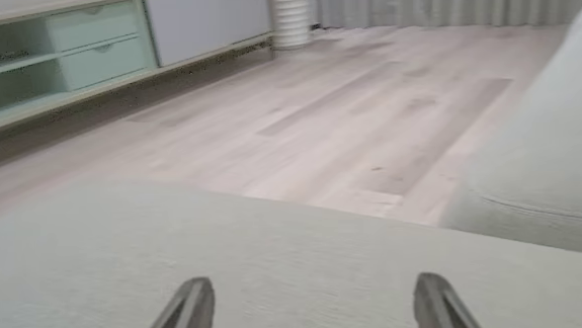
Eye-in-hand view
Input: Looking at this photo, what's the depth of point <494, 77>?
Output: 88.4 in
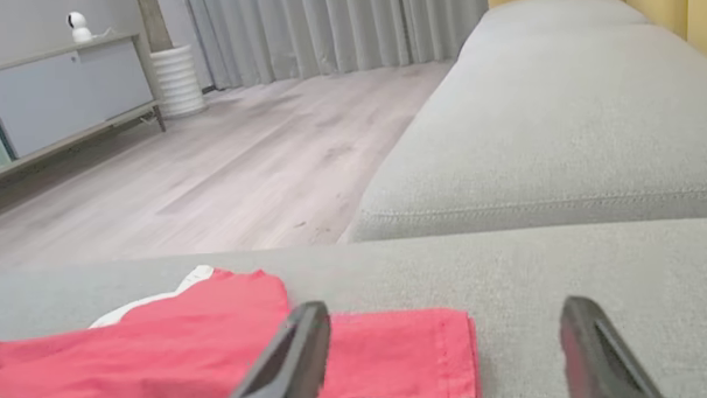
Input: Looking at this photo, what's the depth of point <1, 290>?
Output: 22.8 in
